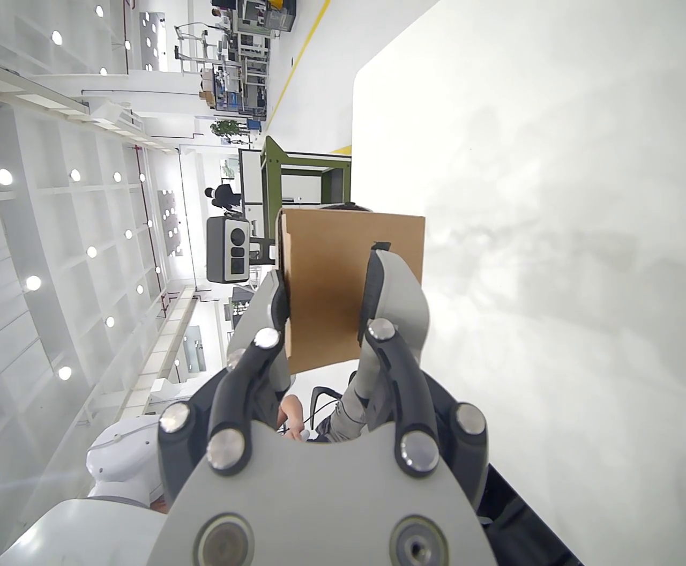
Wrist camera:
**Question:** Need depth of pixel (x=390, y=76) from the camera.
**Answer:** It's about 45 cm away.

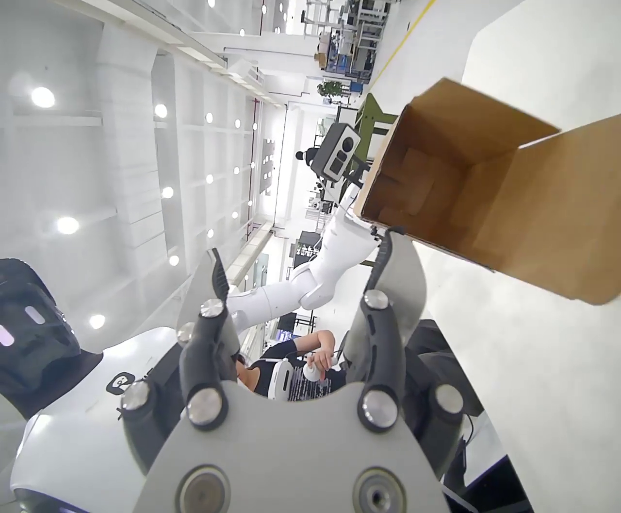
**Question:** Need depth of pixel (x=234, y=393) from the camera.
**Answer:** It's about 6 cm away.

